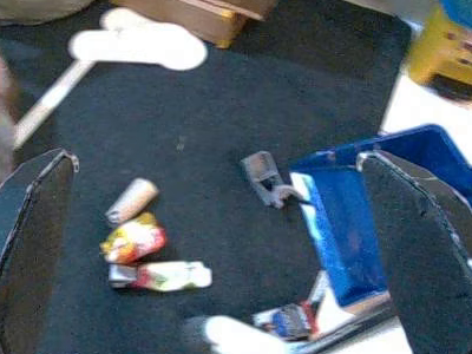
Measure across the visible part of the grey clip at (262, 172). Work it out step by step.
Actual size ≈ 10.3 cm
Endpoints: (250, 155), (284, 202)
Size in the image = √((284 − 250)² + (202 − 155)²) = 58 px
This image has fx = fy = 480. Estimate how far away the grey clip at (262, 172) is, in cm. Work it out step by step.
Depth = focal length × actual size / size in the image = 480 × 10.3 / 58 = 85.2 cm
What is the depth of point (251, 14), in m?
1.00
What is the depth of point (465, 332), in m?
0.07
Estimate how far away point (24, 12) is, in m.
1.04
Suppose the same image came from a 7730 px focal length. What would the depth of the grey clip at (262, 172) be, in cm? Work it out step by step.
Depth = focal length × actual size / size in the image = 7730 × 10.3 / 58 = 1372.7 cm
